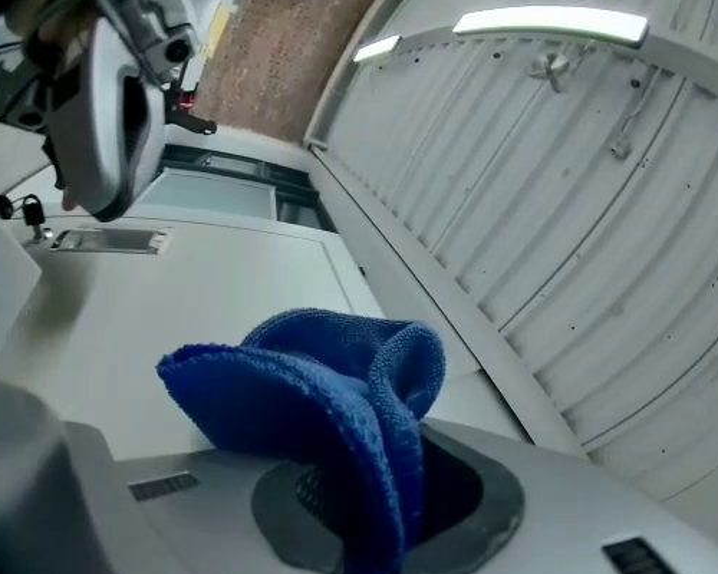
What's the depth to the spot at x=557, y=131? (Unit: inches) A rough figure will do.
30 in

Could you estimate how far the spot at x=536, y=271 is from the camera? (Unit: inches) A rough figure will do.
34 in

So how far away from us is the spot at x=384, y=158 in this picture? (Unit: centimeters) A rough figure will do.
218 cm

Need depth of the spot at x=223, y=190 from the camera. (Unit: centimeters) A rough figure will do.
213 cm

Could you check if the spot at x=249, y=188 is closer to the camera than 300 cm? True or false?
true

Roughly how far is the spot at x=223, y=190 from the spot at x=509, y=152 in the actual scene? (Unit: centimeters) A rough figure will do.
259 cm

